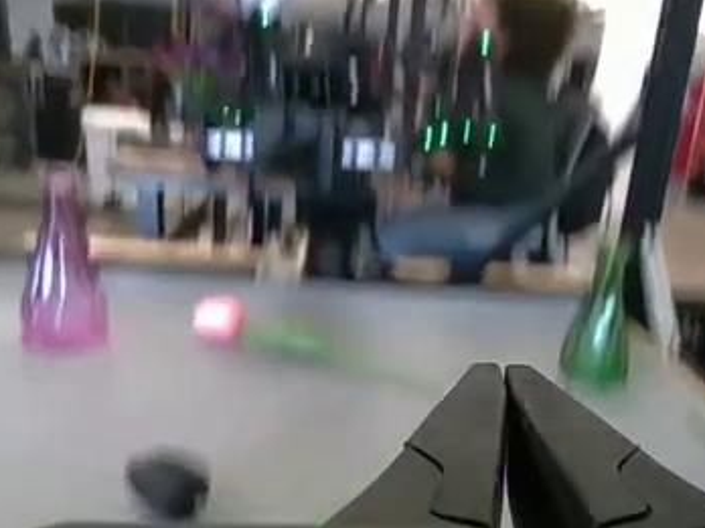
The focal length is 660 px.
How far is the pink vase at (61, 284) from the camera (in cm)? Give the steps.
Real size ≈ 15.4 cm
Opposite edges: (55, 169), (66, 351)
Size in the image = √((66 - 55)² + (351 - 169)²) = 182 px
Distance from the camera = focal length · real size / size in the image = 660 · 15.4 / 182 = 55.8 cm
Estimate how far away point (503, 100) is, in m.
1.758
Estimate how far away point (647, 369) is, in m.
0.654
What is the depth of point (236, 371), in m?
0.553
